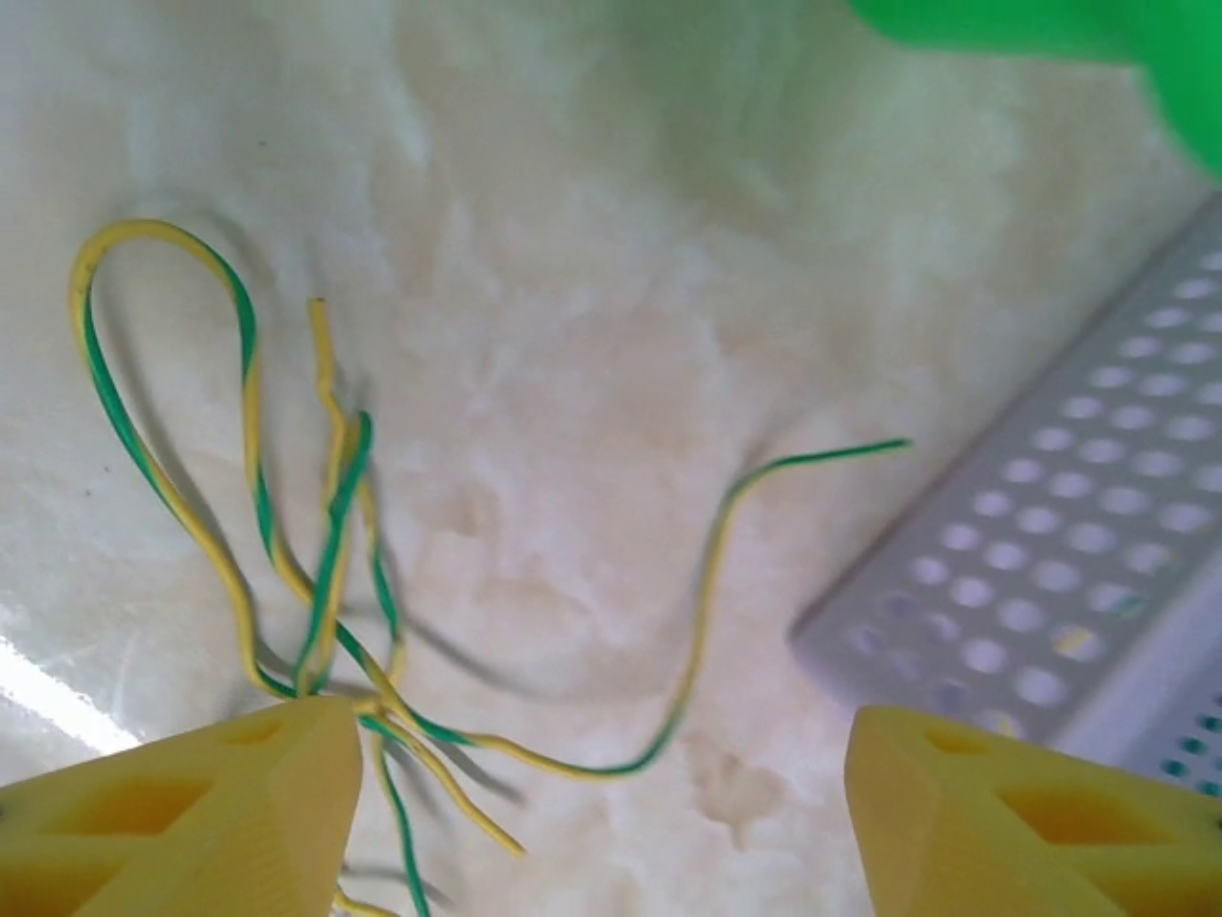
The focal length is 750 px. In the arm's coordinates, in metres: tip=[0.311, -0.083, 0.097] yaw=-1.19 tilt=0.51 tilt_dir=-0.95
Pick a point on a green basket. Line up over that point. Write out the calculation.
Green basket: pixel (1165, 37)
Spot straight below the gripper: (414, 503)
Offset right in the image ≈ 0.079 m
Offset up in the image ≈ 0.084 m
Image right, in the arm's axes = (cos(yaw), sin(yaw)) = (cos(-1.19), sin(-1.19)) = (0.372, -0.928)
Image up, in the arm's axes = (-sin(yaw), cos(yaw)) = (0.928, 0.372)
Move = offset right × image right + offset up × image up = 0.079 × (0.372, -0.928) + 0.084 × (0.928, 0.372) = (0.107, -0.042) m
Target = tip + move = (0.311, -0.083) + (0.107, -0.042) = (0.418, -0.125) m
Length of the move = √(0.107² + (-0.042)²) = 0.115 m
Lined up to begin with (within 0.02 m)? 0.115 ≥ 0.02, so no
